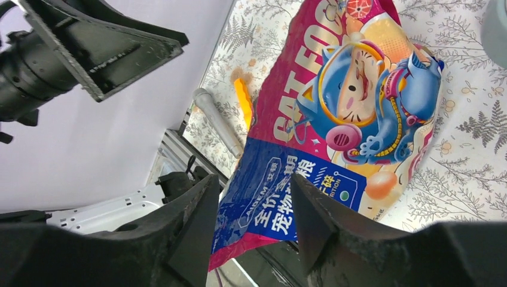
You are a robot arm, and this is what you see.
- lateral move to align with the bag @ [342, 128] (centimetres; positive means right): 8
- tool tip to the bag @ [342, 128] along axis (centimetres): 9
